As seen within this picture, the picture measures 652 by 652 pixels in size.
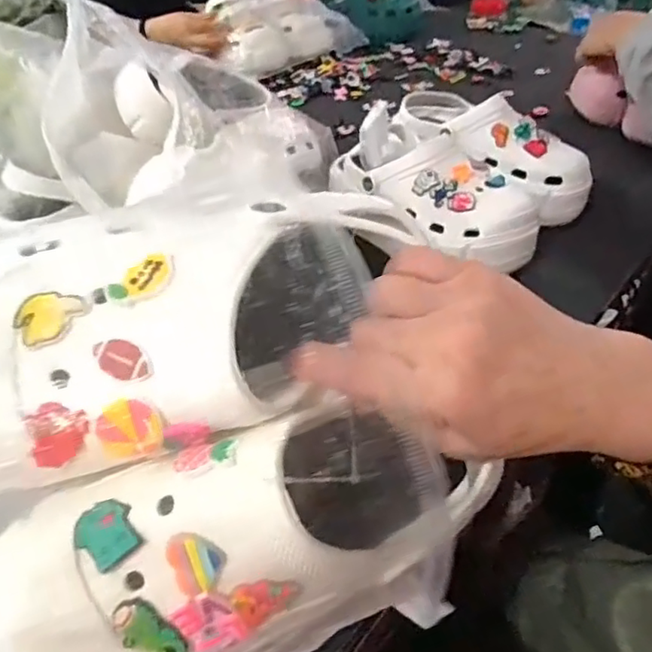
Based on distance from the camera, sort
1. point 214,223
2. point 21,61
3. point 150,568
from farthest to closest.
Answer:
point 21,61 > point 214,223 > point 150,568

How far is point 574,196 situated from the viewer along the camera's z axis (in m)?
0.689

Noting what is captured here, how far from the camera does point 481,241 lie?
58.7cm

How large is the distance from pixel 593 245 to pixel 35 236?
82.5cm

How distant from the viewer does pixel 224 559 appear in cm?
23.6

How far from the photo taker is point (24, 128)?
612 millimetres

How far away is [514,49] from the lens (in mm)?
1346

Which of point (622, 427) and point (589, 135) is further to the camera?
point (589, 135)

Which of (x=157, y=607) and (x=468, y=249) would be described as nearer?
(x=157, y=607)

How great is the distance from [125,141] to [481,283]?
0.526 m

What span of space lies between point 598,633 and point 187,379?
78.7 centimetres

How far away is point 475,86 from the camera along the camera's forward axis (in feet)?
3.826

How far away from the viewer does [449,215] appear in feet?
1.992

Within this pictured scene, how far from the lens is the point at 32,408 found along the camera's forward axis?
234 mm

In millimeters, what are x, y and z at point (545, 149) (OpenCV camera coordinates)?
(253, -203, 684)

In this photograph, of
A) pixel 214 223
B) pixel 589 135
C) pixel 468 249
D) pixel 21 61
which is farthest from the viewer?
pixel 589 135

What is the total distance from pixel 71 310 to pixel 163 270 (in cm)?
3.9

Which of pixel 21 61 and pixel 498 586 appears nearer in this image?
pixel 21 61

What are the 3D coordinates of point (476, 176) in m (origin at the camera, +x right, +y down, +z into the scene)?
(0.157, -0.155, 0.617)

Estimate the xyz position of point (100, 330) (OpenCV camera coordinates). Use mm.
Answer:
(-89, 2, 238)

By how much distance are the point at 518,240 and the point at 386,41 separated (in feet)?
3.227

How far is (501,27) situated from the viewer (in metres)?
1.449

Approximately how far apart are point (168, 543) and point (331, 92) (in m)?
1.017
